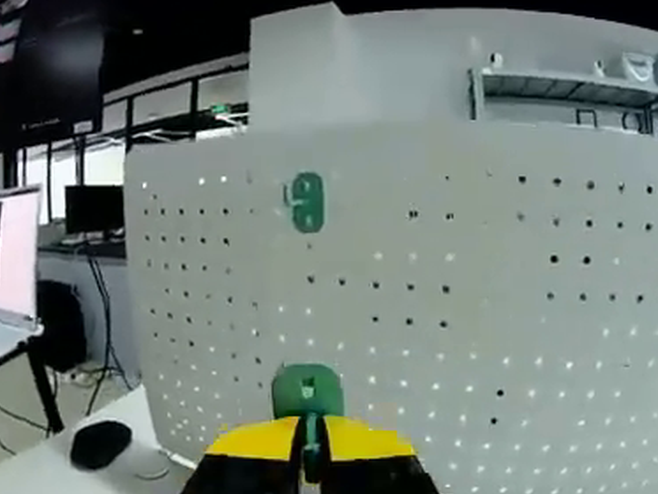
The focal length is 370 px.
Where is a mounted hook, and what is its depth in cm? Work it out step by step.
Pixel: (307, 203)
Edge pixels: (303, 171), (308, 233)
Size in pixels = √((308 − 303)² + (233 − 171)²) = 62 px
True size ≈ 4.7 cm
Distance from the camera = focal length × true size / size in pixels = 370 × 4.7 / 62 = 28.0 cm
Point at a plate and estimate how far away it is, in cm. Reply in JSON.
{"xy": [480, 321], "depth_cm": 23.8}
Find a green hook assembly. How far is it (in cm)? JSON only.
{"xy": [307, 390], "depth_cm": 12.2}
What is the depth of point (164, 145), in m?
0.33
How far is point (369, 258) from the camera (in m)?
0.27
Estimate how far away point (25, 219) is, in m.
0.51
